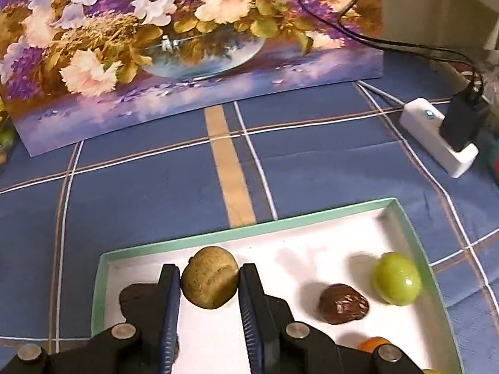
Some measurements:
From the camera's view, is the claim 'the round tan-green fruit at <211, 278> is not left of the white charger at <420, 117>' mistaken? yes
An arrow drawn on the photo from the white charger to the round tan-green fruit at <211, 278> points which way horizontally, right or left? left
